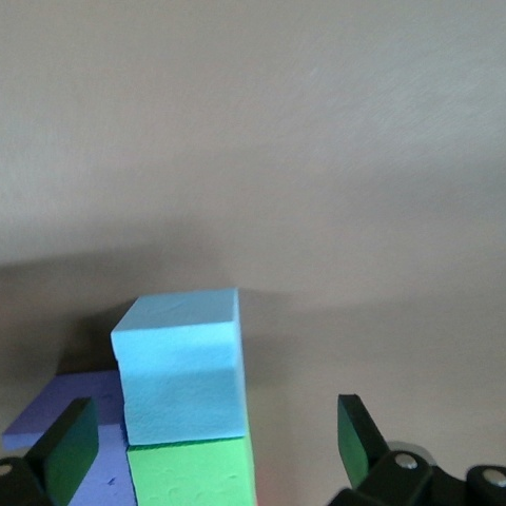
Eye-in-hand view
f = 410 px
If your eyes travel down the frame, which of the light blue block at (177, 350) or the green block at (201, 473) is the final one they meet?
the green block
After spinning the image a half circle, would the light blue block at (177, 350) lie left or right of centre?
right
